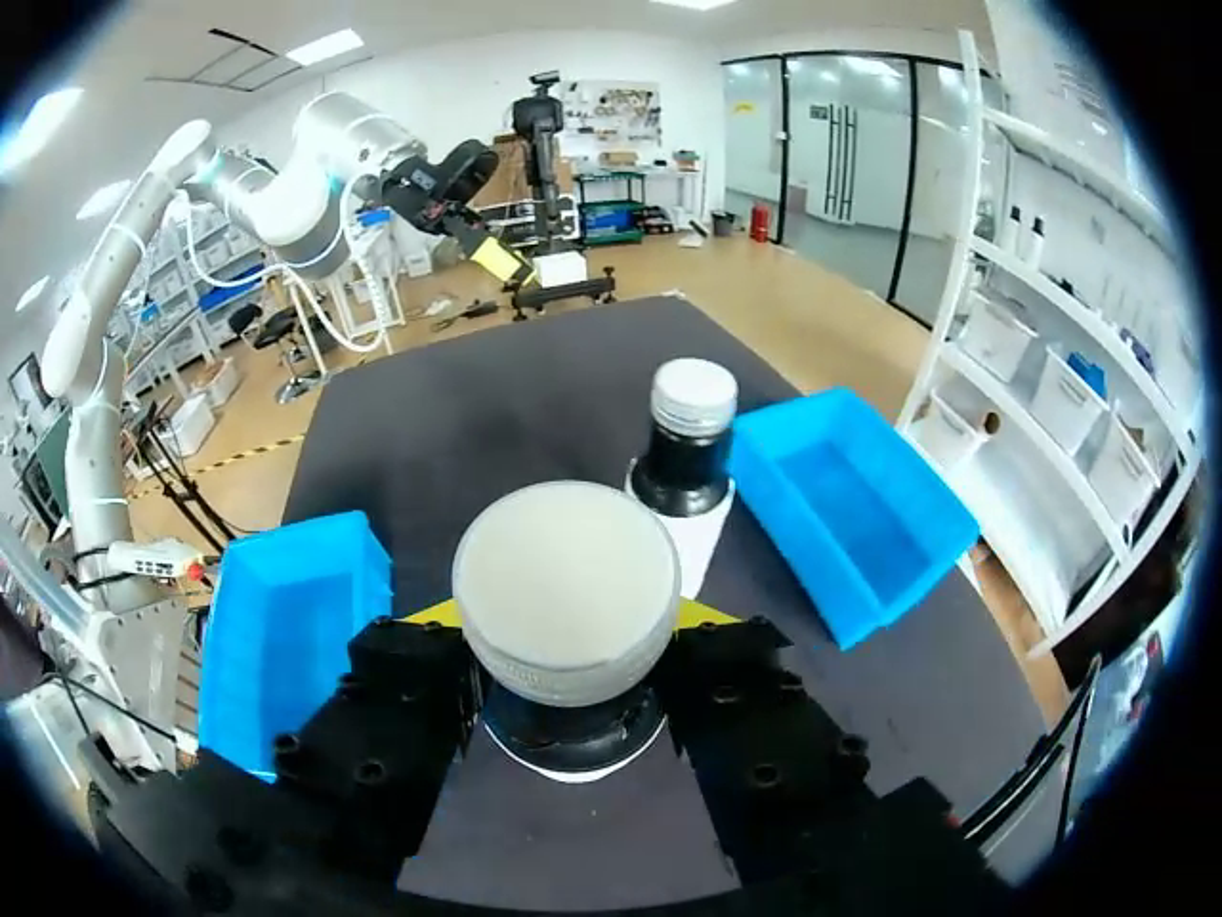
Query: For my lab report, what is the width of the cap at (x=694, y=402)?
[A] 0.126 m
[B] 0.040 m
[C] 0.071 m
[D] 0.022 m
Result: B
